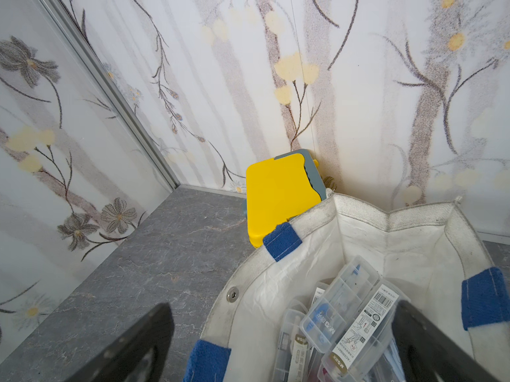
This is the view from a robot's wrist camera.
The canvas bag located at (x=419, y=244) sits 22.6 cm from the gripper's fingertips.
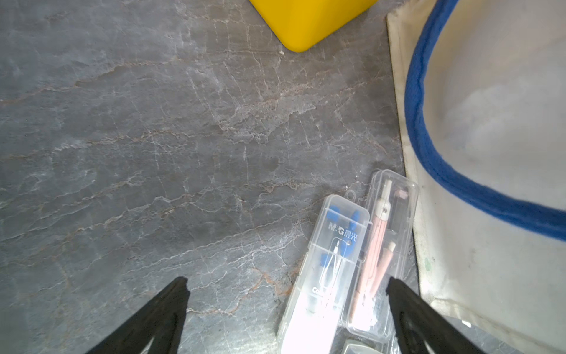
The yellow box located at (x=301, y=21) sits 18.8 cm from the gripper's fingertips.
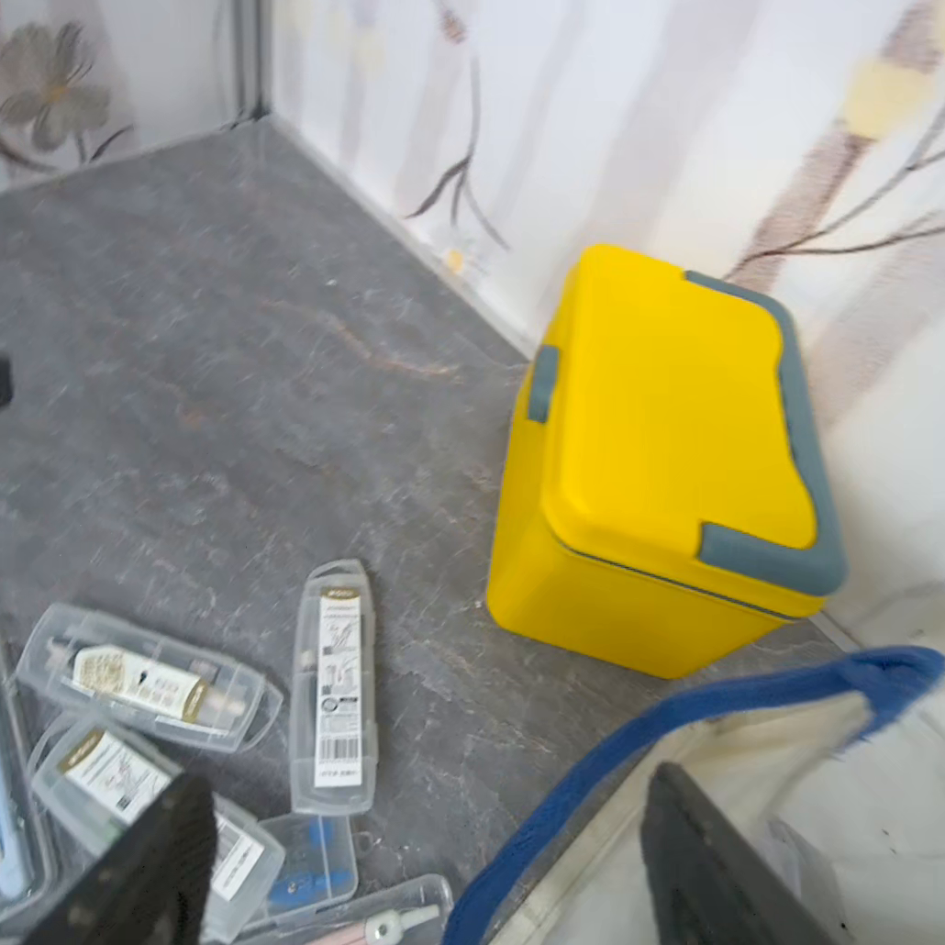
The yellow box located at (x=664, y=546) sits 24.3 cm from the gripper's fingertips.
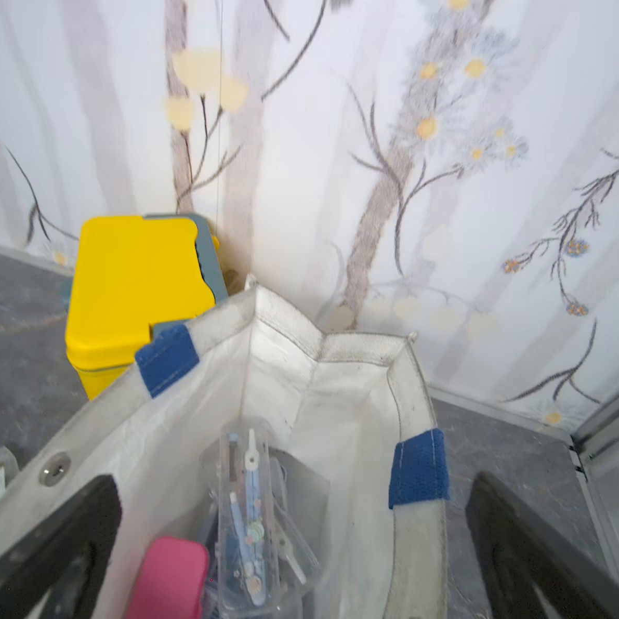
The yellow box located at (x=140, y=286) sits 35.9 cm from the gripper's fingertips.
